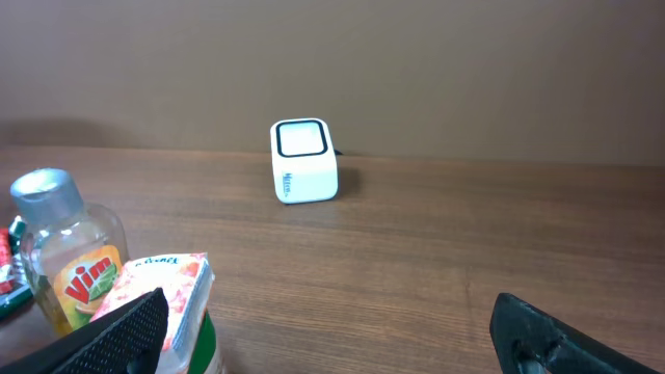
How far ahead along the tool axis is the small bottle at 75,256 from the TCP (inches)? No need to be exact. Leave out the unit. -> 4
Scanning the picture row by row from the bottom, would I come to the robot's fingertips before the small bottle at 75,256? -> yes
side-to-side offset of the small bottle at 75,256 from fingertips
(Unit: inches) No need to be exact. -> left 7
